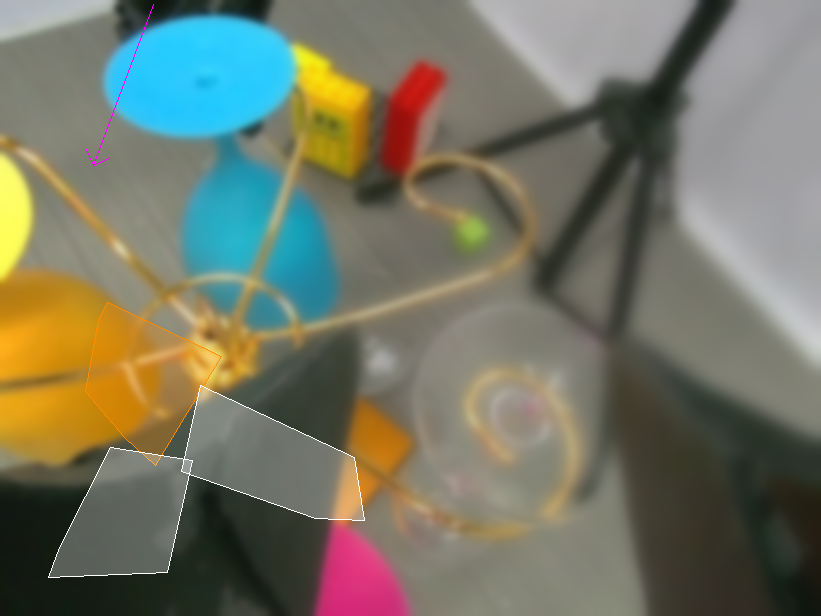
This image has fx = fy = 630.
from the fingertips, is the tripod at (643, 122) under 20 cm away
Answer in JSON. {"value": false}
